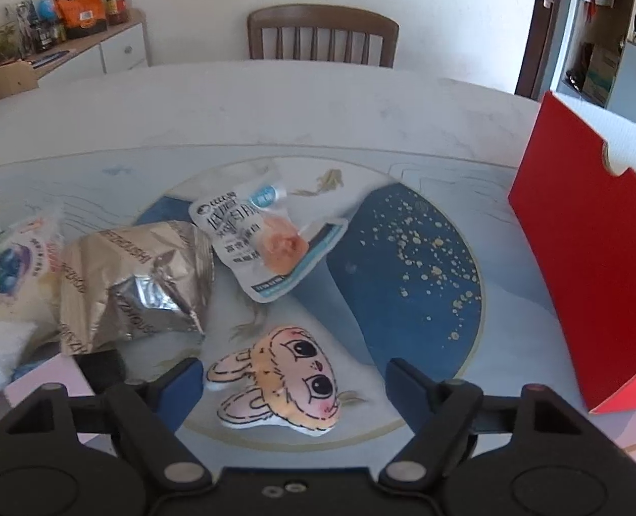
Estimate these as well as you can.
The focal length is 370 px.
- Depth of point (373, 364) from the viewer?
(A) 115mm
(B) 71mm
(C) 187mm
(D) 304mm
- (C) 187mm
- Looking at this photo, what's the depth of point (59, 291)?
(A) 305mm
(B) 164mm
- (B) 164mm
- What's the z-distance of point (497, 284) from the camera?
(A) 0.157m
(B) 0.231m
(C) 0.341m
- (B) 0.231m
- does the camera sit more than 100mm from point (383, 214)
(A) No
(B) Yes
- (B) Yes
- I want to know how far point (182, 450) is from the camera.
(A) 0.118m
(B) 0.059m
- (B) 0.059m
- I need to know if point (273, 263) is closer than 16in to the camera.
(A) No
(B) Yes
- (B) Yes
